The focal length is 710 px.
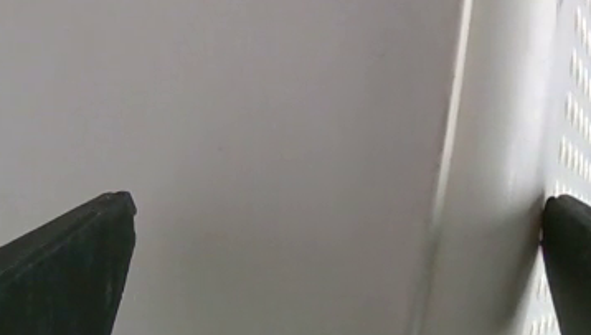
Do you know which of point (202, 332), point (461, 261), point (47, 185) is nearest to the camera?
point (461, 261)

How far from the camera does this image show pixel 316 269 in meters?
0.140

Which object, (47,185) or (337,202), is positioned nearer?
(337,202)

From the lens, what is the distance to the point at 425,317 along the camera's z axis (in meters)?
0.129

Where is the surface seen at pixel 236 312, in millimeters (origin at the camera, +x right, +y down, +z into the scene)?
(-11, 29, 147)

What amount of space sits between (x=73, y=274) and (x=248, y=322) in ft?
0.127

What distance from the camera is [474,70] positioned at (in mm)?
128

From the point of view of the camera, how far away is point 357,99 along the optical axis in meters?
0.137

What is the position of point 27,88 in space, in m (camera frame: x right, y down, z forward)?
(-0.066, -0.020, 0.179)

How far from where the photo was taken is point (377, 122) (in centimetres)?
13.5

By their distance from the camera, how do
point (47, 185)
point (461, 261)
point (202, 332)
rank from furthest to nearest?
point (47, 185), point (202, 332), point (461, 261)

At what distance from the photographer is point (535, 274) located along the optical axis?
14.0 cm

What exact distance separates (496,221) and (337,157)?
33mm

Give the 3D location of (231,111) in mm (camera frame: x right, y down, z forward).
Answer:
(-13, -12, 151)

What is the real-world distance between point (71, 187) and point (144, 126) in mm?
24

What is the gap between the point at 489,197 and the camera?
128 mm

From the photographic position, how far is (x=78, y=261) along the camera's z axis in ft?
0.405

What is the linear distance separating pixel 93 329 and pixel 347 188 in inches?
2.06

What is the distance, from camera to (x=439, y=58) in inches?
5.12

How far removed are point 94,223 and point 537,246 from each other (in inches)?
3.31

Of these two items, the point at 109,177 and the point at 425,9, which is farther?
the point at 109,177

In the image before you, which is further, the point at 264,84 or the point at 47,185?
the point at 47,185
